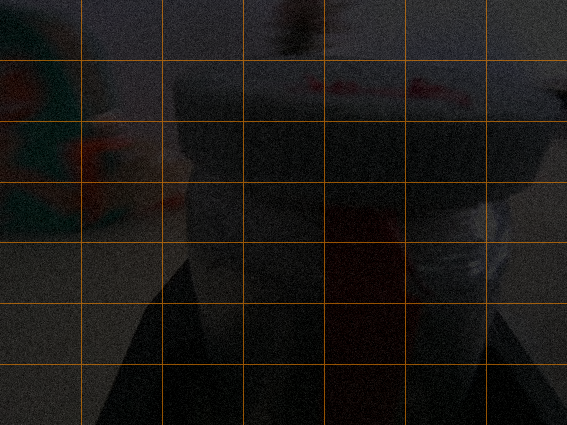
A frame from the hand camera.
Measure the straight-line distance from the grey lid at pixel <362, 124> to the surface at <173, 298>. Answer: Estimated: 4.8 cm.
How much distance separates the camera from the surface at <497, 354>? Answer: Its depth is about 6.1 cm.
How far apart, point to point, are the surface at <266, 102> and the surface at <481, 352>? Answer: approx 5.8 cm
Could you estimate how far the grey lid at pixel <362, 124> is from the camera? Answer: The depth is 4.9 cm.
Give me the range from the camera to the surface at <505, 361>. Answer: Around 6.0 cm.
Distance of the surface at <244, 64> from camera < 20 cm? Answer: yes
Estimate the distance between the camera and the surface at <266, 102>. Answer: Looks like 5.1 cm.
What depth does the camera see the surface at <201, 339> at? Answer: Maybe 6.1 cm.
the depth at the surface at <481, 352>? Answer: It's 6.3 cm away.
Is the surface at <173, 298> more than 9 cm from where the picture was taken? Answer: no
